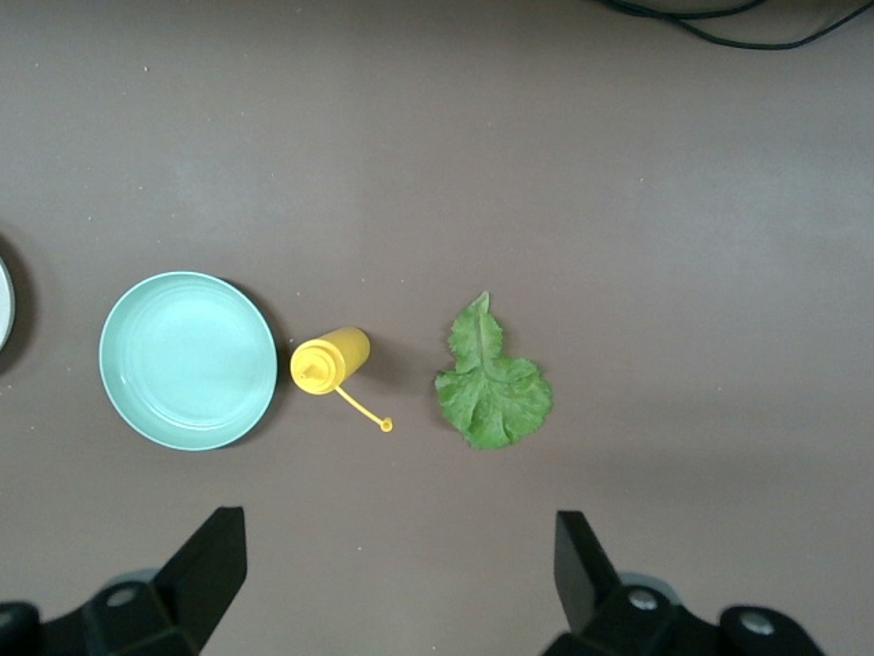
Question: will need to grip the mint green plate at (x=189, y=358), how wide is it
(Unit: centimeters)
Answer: I'd put it at 19.8 centimeters.

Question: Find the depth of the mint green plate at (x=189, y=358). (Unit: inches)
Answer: Looks like 23.3 inches.

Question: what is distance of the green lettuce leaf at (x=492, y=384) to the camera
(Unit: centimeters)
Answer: It's 57.7 centimeters away.

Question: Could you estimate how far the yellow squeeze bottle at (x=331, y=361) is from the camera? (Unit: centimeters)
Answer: Estimated at 44.2 centimeters.

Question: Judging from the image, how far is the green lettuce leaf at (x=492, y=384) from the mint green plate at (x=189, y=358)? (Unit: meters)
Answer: roughly 0.341 meters

